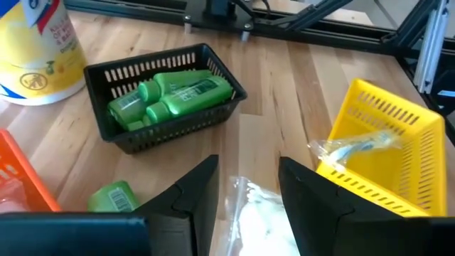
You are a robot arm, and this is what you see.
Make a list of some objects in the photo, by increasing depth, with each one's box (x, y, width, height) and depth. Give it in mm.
- green bottle: [87, 181, 53, 32]; 204 mm
- clear plastic bag: [216, 177, 84, 79]; 208 mm
- orange plastic basket: [0, 129, 61, 82]; 211 mm
- clear plastic bag: [309, 130, 91, 41]; 215 mm
- yellow and white container: [0, 0, 86, 105]; 244 mm
- green bottle: [127, 120, 18, 12]; 254 mm
- green bottle: [138, 70, 74, 35]; 256 mm
- green bottle: [108, 90, 39, 39]; 257 mm
- yellow plastic basket: [316, 80, 130, 137]; 257 mm
- green bottle: [146, 76, 86, 48]; 258 mm
- black plastic basket: [85, 44, 162, 110]; 272 mm

